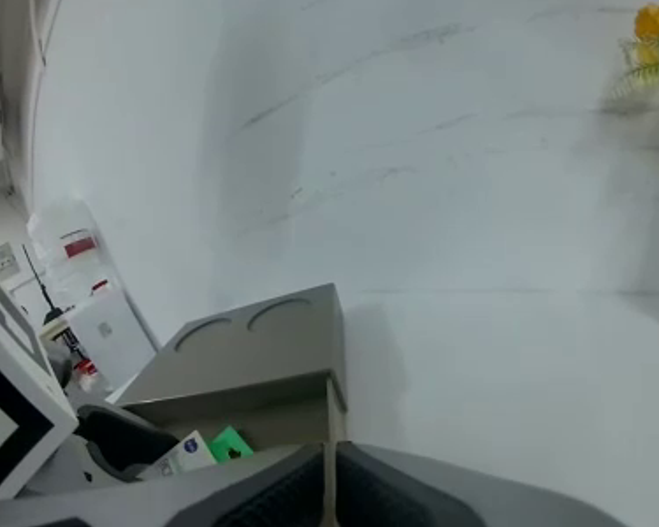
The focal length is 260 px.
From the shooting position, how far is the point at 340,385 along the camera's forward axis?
177mm

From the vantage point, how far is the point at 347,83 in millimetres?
310

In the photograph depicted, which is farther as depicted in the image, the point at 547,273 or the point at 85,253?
the point at 85,253

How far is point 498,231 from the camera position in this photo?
0.280 m

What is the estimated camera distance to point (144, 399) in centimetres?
19.5

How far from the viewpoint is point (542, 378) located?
0.524 ft

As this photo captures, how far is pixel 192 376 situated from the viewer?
214 millimetres

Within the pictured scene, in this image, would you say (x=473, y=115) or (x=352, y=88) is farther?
(x=352, y=88)

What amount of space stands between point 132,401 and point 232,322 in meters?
0.145

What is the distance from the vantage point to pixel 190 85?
1.406 ft

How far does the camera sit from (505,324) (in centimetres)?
23.5

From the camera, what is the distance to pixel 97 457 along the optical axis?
94 millimetres

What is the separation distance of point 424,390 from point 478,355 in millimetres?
63

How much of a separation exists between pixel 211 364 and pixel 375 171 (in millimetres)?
290

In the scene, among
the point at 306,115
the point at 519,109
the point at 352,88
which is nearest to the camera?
the point at 519,109

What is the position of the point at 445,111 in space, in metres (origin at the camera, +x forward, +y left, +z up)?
(0.269, -0.124, 0.170)

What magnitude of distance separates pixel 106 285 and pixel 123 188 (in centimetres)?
59.9

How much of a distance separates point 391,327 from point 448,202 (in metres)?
0.161

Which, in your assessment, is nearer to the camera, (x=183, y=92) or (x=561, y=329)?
(x=561, y=329)

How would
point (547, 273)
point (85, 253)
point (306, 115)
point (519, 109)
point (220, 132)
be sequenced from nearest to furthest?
1. point (519, 109)
2. point (547, 273)
3. point (306, 115)
4. point (220, 132)
5. point (85, 253)

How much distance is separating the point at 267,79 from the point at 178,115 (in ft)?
0.778

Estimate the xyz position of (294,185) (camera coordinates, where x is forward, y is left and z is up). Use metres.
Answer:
(0.402, 0.052, 0.118)

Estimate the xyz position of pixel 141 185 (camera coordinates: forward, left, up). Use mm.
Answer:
(637, 499, 228)
